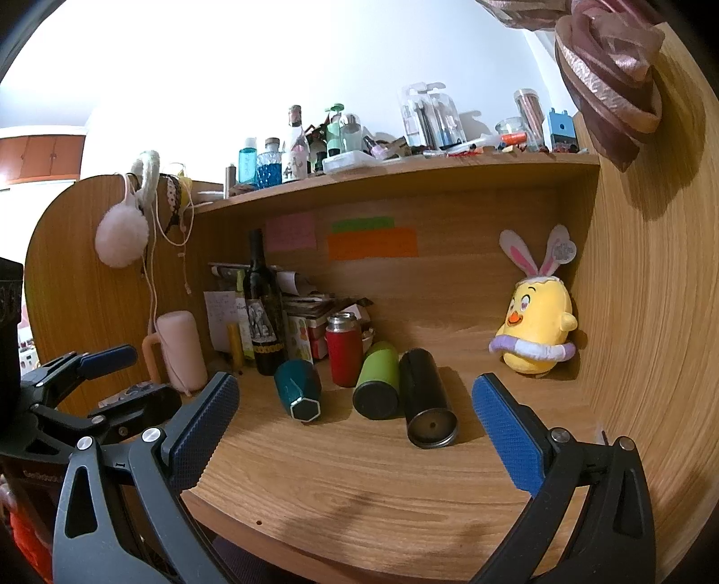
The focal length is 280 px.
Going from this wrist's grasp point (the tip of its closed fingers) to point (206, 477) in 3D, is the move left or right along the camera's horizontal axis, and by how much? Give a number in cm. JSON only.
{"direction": "left", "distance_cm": 18.1}

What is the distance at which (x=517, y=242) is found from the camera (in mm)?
475

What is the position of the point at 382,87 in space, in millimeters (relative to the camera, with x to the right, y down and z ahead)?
(70, -519, 534)

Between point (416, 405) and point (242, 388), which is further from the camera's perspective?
point (242, 388)

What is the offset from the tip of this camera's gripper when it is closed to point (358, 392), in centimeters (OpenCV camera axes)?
(0.6, 9.5, 24.4)

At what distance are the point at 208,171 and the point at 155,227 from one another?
0.435 meters

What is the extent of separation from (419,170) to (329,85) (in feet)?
1.567

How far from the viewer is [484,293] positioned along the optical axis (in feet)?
1.806

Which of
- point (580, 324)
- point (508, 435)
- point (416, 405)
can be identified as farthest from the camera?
point (580, 324)

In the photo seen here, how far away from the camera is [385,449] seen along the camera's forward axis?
0.312 meters

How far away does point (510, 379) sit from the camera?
1.405 feet

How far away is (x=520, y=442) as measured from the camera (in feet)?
0.219

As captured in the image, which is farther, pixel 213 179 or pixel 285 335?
pixel 213 179

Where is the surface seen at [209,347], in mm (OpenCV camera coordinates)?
(-355, 120, 612)

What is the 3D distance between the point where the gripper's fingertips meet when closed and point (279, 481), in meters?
0.232

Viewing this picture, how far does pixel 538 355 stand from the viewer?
0.357m

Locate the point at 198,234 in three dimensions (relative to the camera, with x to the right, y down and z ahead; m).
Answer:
(-0.368, -0.152, 0.573)

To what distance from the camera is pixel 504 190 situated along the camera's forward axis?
19.01 inches

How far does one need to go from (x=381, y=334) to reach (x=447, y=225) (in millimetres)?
293

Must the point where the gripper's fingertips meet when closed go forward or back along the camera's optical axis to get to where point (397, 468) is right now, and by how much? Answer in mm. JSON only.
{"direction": "forward", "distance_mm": 145}

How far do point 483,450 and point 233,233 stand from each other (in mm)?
730

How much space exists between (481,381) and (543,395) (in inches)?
15.14

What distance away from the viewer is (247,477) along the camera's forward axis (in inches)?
10.31

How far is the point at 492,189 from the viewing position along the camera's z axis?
486 mm

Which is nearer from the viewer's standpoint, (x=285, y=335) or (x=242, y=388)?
(x=242, y=388)

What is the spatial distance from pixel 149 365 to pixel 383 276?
0.529 m

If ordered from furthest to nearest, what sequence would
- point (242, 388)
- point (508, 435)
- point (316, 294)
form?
1. point (316, 294)
2. point (242, 388)
3. point (508, 435)
